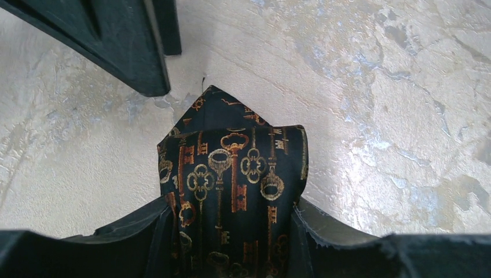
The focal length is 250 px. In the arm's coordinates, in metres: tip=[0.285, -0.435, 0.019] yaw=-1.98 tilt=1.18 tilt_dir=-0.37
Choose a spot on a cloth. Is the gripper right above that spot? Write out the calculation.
Cloth: pixel (234, 159)
Spot straight below the gripper: (236, 181)
Offset right in the picture ≈ 0.007 m
Offset up in the picture ≈ -0.001 m
Picture right, in the arm's axes = (cos(yaw), sin(yaw)) = (cos(-1.98), sin(-1.98)) = (-0.398, -0.917)
Picture up, in the arm's axes = (-sin(yaw), cos(yaw)) = (0.917, -0.398)
Move = offset right × picture right + offset up × picture up = 0.007 × (-0.398, -0.917) + (-0.001) × (0.917, -0.398) = (-0.004, -0.006) m
New position = tip + move = (0.285, -0.435) + (-0.004, -0.006) = (0.281, -0.441) m
Length of the move = √((-0.004)² + (-0.006)²) = 0.007 m
Lined up (within 0.02 m)? 0.007 < 0.02, so yes
